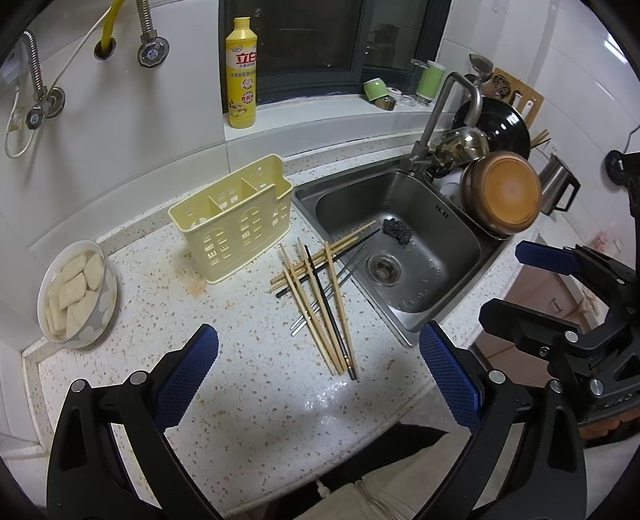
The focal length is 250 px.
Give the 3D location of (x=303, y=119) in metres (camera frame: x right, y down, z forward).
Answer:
(-0.037, -0.322, 0.505)

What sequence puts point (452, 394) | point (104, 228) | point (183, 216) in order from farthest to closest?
point (104, 228) > point (183, 216) > point (452, 394)

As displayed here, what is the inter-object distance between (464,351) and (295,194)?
494 millimetres

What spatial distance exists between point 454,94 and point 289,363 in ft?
3.35

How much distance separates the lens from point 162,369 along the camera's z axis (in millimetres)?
71

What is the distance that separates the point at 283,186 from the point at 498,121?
32.16 inches

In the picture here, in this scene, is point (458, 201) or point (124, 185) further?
point (458, 201)

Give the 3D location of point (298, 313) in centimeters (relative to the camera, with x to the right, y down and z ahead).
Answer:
(-3.4, 8.5, 39.0)

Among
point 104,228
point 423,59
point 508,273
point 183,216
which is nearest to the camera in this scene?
point 183,216

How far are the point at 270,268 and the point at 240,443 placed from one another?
0.29 metres

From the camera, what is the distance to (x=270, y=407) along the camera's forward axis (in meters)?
0.30

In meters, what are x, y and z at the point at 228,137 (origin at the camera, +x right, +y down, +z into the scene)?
(-0.181, -0.244, 0.431)

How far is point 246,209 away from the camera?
1.082 feet

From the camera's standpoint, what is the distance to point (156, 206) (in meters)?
0.42

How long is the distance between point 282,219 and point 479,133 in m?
0.63

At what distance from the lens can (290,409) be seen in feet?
1.00

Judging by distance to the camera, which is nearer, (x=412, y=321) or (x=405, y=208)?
(x=412, y=321)

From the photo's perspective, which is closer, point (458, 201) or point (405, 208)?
point (458, 201)

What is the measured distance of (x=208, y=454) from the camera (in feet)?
0.80

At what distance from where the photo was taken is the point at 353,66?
541 millimetres

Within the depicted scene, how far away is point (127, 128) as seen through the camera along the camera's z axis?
26.9cm

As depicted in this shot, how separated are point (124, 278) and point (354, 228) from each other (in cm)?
62.9

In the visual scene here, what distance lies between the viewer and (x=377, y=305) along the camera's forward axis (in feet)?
1.34
